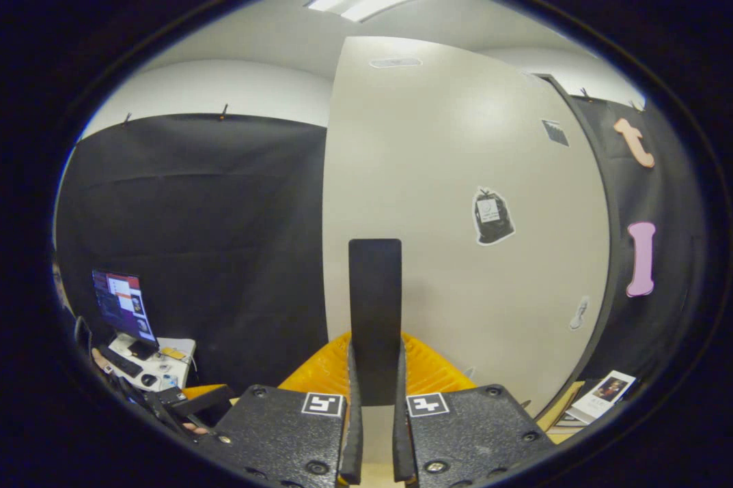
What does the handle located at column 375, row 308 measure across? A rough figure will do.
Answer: 3 centimeters
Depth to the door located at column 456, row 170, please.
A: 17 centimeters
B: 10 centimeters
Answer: A
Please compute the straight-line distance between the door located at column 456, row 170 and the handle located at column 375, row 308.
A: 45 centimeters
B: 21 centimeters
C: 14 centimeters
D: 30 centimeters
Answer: C
